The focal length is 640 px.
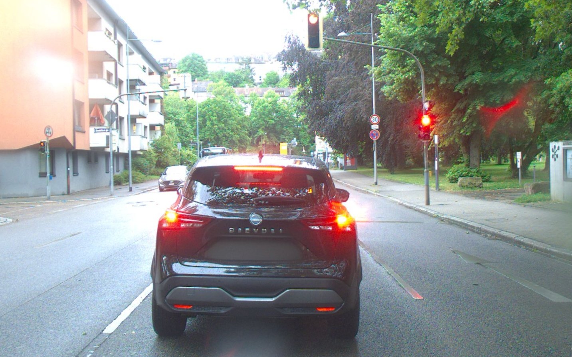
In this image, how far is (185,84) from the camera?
115 feet

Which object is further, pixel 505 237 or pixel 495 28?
pixel 495 28

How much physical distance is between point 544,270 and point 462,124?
83.7 feet

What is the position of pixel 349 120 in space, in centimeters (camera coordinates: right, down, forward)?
(502, -441, 5116)

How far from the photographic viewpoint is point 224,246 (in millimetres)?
5095

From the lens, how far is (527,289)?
26.7ft

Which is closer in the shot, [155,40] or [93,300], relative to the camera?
[93,300]

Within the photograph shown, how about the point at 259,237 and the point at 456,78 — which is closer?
the point at 259,237

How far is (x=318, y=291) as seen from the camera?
5070 mm

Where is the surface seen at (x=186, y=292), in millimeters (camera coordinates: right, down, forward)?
(-773, 847, 5017)

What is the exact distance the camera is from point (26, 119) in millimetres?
33199

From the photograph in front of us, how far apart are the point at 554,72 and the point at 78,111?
1037 inches

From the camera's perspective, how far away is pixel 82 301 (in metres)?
7.32

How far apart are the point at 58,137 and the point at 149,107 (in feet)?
104

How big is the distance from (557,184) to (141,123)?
40191 mm

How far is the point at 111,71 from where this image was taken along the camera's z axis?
150ft

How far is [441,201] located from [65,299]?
18783 mm

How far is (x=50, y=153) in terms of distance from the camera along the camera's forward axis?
32027mm

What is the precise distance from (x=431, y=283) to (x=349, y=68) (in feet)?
167

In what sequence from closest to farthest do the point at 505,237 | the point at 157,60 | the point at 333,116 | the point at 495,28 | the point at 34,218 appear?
the point at 505,237 → the point at 34,218 → the point at 495,28 → the point at 333,116 → the point at 157,60

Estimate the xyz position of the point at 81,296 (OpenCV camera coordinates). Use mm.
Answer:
(-2410, 1329, 7617)

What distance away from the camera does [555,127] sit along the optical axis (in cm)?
3117

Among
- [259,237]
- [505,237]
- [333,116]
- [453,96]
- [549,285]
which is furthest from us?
[333,116]
